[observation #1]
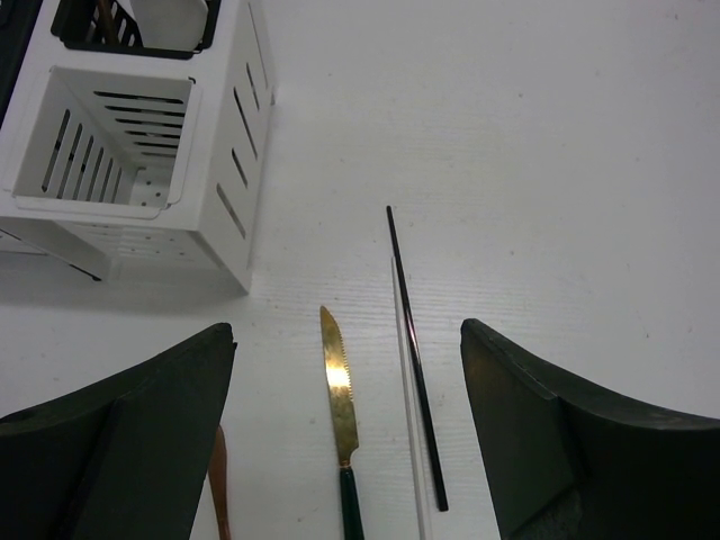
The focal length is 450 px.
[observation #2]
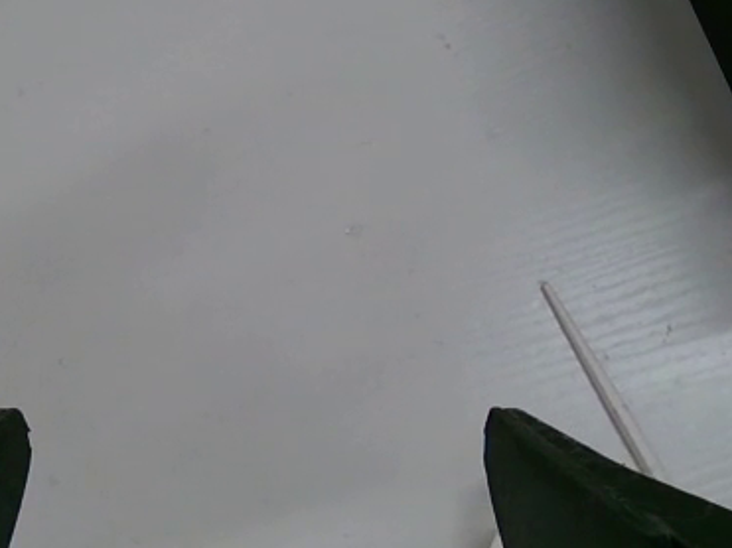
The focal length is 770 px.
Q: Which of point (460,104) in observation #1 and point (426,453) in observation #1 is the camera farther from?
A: point (460,104) in observation #1
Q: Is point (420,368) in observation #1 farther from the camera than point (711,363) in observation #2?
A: Yes
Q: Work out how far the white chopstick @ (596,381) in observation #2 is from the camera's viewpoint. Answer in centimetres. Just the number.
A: 26.9
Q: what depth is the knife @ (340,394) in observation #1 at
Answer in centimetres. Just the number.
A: 31.9
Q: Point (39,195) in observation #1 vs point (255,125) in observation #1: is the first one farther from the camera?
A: No
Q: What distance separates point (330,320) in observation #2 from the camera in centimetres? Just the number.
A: 29.1
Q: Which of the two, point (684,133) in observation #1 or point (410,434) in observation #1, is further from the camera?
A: point (684,133) in observation #1
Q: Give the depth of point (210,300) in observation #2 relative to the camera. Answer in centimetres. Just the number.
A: 30.1
